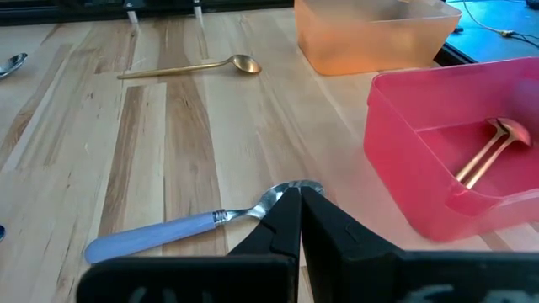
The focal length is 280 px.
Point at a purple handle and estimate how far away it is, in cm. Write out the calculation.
Pixel: (122, 243)
Edges: (85, 253), (213, 221)
Span in pixels = sqrt((213 - 85)^2 + (253 - 221)^2) = 132 px
True span: about 8.5 cm
Depth = focal length * true span / span in pixels = 280 * 8.5 / 132 = 18.0 cm
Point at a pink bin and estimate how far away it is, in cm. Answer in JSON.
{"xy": [431, 104], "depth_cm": 26.1}
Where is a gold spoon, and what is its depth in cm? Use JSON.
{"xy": [244, 62], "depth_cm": 34.7}
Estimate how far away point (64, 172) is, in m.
0.23
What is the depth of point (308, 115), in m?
0.29
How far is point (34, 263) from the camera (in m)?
0.18
